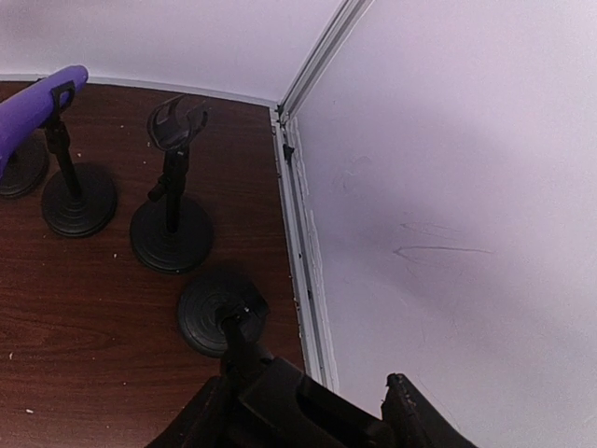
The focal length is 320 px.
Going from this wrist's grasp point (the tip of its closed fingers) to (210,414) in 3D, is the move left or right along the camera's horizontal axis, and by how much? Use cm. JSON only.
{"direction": "left", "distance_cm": 2.6}

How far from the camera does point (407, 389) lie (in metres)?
0.077

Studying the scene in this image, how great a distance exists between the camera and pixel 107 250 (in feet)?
1.174

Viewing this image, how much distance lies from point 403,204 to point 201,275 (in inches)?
10.50

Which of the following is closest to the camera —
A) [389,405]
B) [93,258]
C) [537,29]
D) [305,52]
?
[389,405]

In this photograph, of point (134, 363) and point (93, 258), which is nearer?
point (134, 363)

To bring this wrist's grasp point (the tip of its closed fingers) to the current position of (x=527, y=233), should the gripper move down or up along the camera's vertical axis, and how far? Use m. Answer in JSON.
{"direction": "up", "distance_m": 0.044}

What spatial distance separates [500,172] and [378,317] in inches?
9.24

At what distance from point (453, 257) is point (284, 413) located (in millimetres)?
269

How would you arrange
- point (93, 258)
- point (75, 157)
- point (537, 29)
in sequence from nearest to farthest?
point (537, 29) → point (93, 258) → point (75, 157)

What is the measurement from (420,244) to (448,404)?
0.181 metres

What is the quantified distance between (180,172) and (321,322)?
33.1 cm

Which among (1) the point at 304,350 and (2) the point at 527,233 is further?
(1) the point at 304,350

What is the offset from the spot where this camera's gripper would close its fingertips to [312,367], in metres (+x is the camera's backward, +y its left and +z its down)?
(-0.334, -0.011, 0.156)

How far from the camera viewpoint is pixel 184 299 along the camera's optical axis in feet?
1.188

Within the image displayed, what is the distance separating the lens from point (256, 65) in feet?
1.774

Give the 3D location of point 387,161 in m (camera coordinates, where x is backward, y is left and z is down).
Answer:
(-0.393, -0.109, -0.076)

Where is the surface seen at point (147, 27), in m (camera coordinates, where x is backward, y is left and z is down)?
(-0.415, 0.258, -0.322)

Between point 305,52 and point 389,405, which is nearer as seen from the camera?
point 389,405

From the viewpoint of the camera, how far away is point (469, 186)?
280 millimetres

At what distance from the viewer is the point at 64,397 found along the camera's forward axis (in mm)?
255

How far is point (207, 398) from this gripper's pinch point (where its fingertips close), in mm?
33

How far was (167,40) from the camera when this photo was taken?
44.9cm

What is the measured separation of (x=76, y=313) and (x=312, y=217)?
405 mm

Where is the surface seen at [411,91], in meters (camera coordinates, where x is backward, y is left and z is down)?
(-0.352, -0.134, -0.160)

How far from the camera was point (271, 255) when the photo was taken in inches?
18.21

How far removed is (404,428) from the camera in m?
0.071
